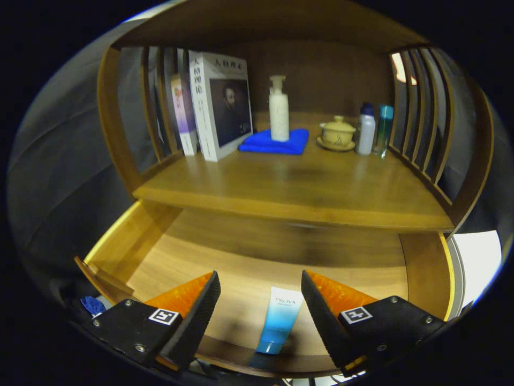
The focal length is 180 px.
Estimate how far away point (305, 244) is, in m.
0.29
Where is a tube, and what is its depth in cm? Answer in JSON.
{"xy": [286, 301], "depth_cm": 21.1}
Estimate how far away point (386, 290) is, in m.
0.19
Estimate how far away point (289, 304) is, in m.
0.21
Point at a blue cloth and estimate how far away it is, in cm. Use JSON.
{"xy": [257, 143], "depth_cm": 36.7}
